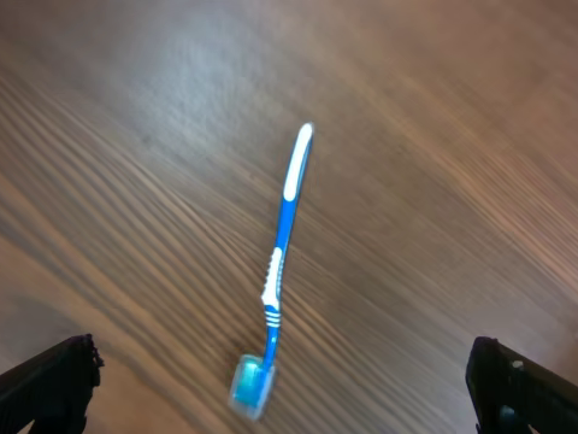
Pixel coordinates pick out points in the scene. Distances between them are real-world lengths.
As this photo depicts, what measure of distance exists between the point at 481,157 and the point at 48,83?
0.298m

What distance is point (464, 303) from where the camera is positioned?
0.890 feet

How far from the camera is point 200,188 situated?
0.866 feet

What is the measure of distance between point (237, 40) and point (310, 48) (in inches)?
1.93

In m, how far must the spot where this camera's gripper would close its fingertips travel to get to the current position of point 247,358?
0.179

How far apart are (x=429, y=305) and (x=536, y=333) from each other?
0.079 m

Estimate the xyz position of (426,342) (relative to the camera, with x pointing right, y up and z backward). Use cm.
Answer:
(9.6, -8.7, -27.1)

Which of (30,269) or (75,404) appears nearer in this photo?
(75,404)

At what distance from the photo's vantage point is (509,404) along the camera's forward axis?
79 millimetres

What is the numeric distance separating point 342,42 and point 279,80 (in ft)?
0.163

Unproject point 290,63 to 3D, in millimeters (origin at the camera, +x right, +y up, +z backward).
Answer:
(1, 104, -264)

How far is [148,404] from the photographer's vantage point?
10.47 inches

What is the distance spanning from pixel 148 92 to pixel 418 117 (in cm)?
18.4

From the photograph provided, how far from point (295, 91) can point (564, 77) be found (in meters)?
0.186

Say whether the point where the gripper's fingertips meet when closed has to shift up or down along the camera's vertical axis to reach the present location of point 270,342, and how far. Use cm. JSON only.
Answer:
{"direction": "down", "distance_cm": 5.0}

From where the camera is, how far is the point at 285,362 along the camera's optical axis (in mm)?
268

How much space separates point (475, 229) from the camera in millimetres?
270

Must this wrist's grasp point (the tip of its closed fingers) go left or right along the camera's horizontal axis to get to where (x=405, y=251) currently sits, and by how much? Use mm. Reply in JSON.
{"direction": "right", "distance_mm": 82}

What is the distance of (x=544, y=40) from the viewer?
0.269 meters

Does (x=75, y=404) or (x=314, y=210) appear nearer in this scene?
(x=75, y=404)

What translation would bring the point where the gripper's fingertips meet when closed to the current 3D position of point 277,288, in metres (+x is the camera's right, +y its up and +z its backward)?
(-0.006, -0.013, -0.164)

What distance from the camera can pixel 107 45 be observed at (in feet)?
0.853

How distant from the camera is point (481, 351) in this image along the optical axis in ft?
0.296

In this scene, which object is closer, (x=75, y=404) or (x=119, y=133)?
(x=75, y=404)

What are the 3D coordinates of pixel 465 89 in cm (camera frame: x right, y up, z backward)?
(12.1, 8.7, -26.8)
